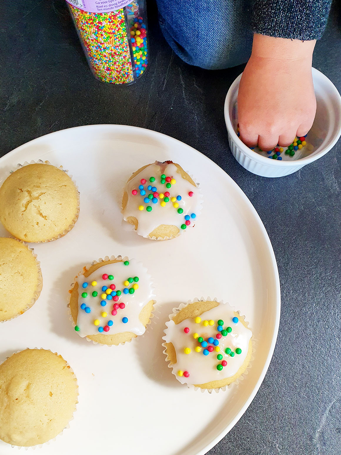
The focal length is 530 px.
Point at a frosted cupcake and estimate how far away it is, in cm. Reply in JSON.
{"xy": [207, 344], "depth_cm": 35.6}
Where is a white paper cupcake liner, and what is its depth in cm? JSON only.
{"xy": [170, 365], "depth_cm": 37.0}
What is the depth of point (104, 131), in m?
0.42
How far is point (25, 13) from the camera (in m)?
0.47
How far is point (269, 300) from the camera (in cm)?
39.4
